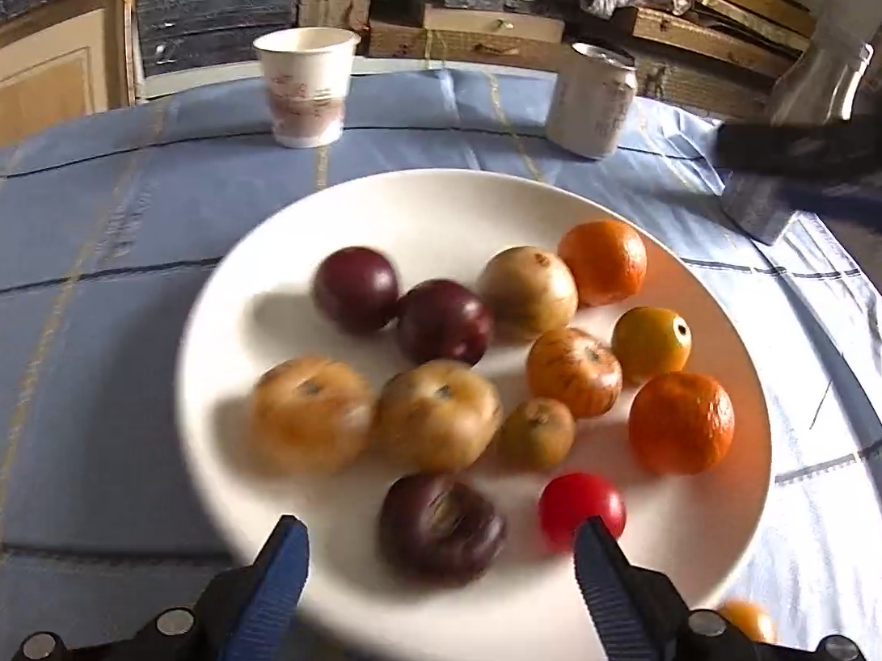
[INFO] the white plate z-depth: 10 inches
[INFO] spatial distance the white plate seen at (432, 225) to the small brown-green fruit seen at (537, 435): 6 inches
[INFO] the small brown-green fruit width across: 1 inch
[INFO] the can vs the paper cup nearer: The paper cup
